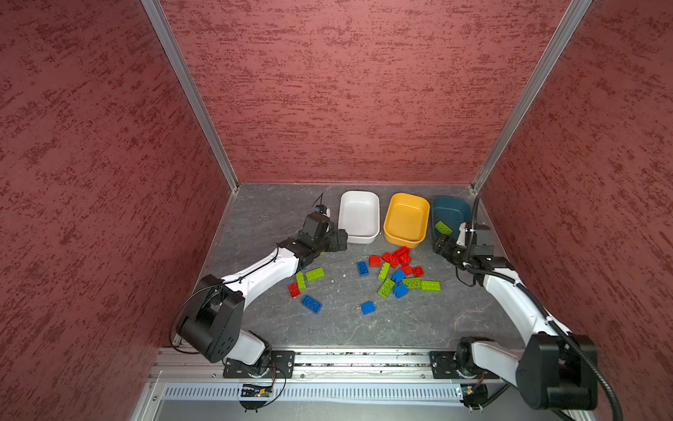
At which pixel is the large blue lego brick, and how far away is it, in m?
(312, 305), 0.859 m
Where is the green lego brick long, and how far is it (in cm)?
(312, 276), 92.3 cm
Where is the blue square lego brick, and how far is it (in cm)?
(368, 307), 87.0 cm
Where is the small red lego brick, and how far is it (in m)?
(293, 289), 0.891 m
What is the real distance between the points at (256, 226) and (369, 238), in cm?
48.6
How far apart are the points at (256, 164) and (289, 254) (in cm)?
72.0
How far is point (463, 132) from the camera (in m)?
1.050
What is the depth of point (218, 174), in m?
1.151
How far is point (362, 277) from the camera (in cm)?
93.5
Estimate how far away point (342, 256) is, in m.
0.991
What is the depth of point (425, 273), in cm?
93.9
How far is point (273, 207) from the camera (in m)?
1.152
